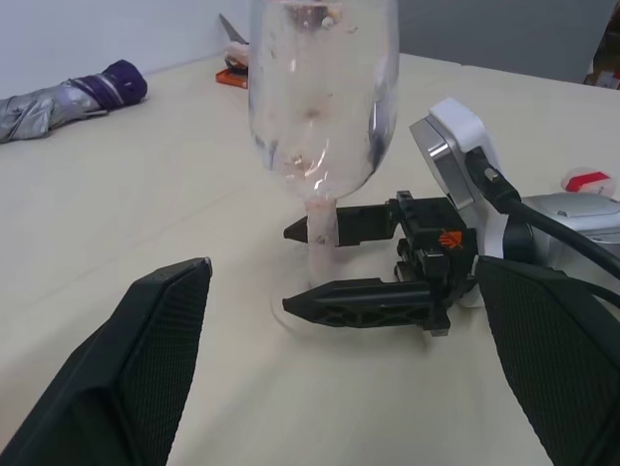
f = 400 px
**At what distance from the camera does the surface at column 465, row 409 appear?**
The camera is 201 millimeters from the surface at column 465, row 409.

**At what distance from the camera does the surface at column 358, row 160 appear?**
The camera is 170 millimeters from the surface at column 358, row 160.

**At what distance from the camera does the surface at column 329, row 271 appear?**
The camera is 244 millimeters from the surface at column 329, row 271.

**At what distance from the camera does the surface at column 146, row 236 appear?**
The camera is 318 millimeters from the surface at column 146, row 236.

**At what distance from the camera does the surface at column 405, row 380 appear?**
The camera is 215 millimeters from the surface at column 405, row 380.

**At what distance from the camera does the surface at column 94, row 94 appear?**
The camera is 503 millimeters from the surface at column 94, row 94.

